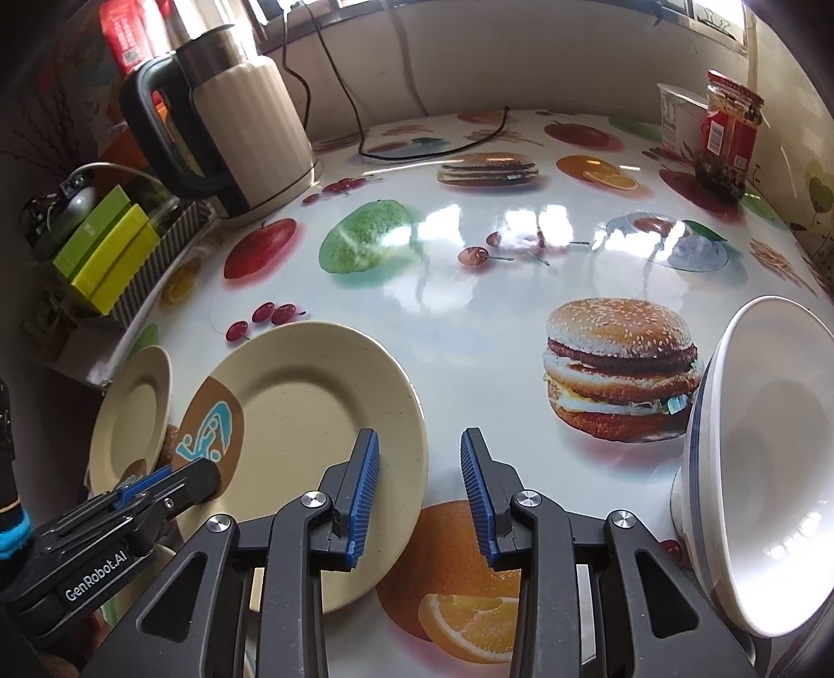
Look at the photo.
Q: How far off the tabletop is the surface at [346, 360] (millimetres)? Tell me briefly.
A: It's 16 millimeters up.
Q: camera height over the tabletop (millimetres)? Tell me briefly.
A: The camera is at 137 millimeters.
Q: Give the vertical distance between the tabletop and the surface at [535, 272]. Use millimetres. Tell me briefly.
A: It's 0 millimeters up.
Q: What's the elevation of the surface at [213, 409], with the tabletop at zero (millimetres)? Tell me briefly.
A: Its height is 15 millimeters.
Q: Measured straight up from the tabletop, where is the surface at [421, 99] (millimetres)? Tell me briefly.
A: It's 25 millimeters up.
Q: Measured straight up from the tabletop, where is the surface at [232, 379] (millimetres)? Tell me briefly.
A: Its height is 15 millimeters.
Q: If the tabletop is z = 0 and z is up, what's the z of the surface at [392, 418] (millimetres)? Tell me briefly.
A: It's 16 millimeters up.
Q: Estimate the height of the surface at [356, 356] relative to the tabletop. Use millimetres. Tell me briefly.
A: It's 17 millimeters up.
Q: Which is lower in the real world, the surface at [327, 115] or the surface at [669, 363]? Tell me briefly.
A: The surface at [669, 363] is lower.
